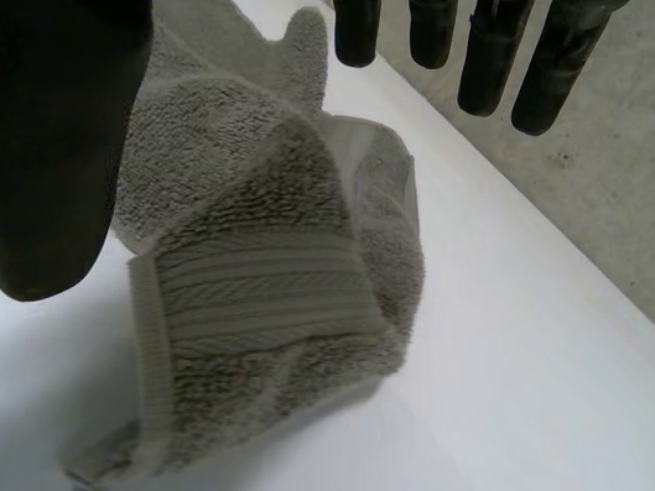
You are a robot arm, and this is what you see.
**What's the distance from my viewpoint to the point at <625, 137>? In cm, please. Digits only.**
62.2

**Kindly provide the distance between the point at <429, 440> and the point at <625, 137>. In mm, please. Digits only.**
553

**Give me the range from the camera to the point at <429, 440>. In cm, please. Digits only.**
25.7

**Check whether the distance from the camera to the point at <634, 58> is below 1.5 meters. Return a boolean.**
True

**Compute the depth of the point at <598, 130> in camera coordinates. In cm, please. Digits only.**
63.7

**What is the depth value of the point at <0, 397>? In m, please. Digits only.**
0.180

